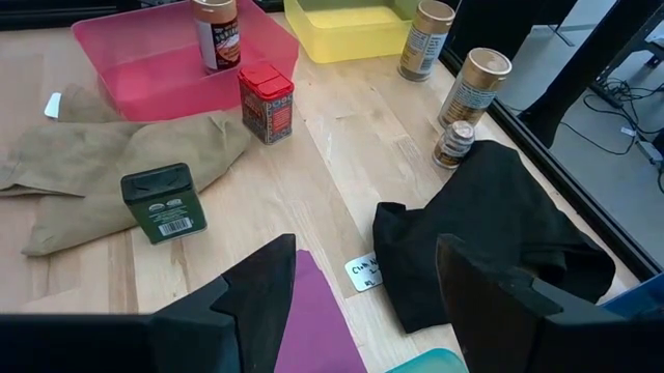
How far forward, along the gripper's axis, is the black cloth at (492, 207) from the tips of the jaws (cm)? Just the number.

26.0

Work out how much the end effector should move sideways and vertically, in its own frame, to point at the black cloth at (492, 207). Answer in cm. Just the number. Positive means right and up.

(+17.1, -10.2)

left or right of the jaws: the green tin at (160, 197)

left

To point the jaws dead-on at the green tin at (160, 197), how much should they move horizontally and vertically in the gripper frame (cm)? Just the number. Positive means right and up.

(-16.6, -5.7)

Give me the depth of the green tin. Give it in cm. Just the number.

29.8

